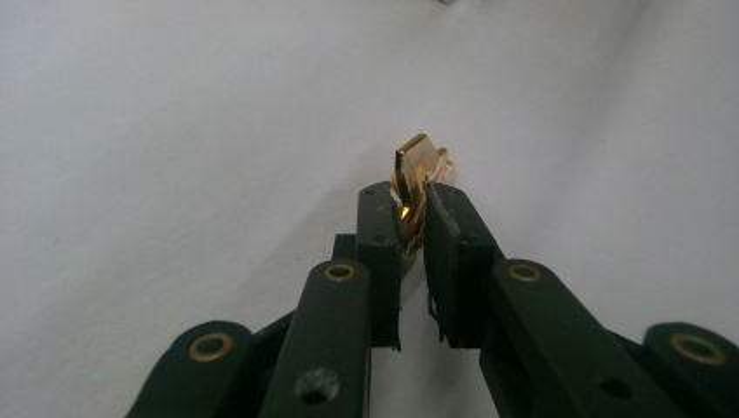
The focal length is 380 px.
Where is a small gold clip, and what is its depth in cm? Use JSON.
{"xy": [424, 164], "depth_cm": 10.7}
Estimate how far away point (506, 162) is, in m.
0.130
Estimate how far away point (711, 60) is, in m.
0.153
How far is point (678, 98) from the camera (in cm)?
14.5
